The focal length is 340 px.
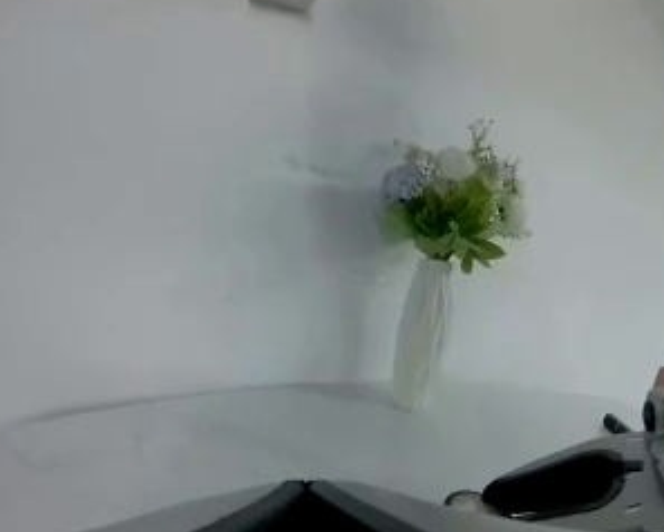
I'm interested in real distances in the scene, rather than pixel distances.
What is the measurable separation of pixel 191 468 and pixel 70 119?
1.390 feet

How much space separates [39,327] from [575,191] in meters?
1.015

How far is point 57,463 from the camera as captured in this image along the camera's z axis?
21.1cm

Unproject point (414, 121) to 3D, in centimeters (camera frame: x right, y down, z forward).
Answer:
(12.8, -22.5, 51.1)

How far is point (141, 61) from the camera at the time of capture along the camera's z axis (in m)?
0.361

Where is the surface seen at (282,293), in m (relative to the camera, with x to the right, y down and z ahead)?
(-0.067, 0.038, 0.456)

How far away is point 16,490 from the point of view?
16.4 cm

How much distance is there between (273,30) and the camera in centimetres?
42.0

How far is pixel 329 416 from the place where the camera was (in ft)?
1.293

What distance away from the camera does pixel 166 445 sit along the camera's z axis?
0.912 feet

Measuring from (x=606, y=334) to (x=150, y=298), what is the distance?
3.667 ft

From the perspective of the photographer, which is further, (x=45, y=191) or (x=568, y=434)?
(x=568, y=434)

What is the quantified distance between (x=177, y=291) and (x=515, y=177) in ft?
1.442

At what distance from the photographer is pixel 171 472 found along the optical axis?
242mm

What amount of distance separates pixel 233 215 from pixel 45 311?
0.273 m

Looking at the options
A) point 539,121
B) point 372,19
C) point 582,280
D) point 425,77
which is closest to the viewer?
point 372,19

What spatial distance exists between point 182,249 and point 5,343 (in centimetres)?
27.2

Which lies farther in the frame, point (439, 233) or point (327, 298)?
point (327, 298)

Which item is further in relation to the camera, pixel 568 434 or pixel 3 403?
pixel 568 434

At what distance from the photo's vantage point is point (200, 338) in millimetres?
416

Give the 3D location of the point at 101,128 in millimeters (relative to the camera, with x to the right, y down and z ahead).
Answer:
(-273, -177, 351)

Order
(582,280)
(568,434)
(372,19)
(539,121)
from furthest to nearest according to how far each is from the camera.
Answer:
(582,280), (539,121), (372,19), (568,434)

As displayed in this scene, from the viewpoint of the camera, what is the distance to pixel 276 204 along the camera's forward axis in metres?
0.443
